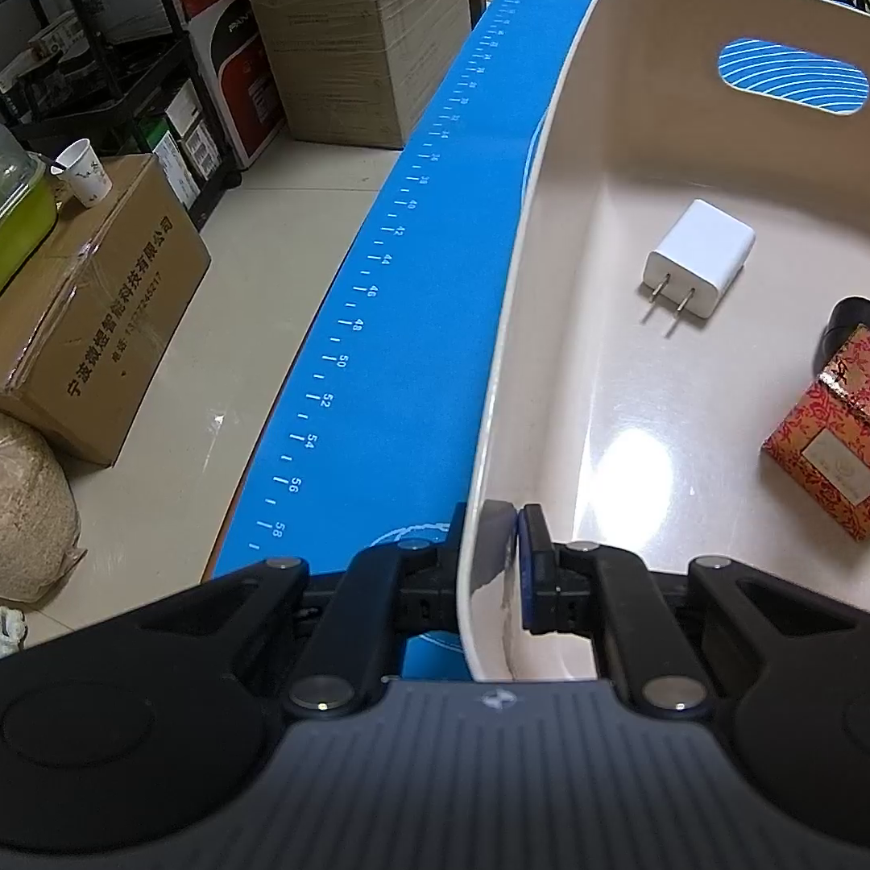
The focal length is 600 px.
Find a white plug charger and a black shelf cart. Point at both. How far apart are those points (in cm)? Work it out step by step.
White plug charger: at (702, 250), depth ≈ 25.9 cm
Black shelf cart: at (101, 65), depth ≈ 66.6 cm
Gap in the image plane ≈ 80.4 cm
Depth gap = 66.6 − 25.9 = 40.7 cm
Total distance = √(gap in the image plane² + depth gap²) = √(80.4² + 40.7²) = 90.1 cm
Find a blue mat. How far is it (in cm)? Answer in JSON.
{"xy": [418, 188], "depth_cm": 32.3}
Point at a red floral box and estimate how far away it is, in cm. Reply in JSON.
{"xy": [861, 436], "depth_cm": 18.4}
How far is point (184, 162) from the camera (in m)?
0.885
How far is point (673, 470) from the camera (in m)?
0.232
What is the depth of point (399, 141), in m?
1.028
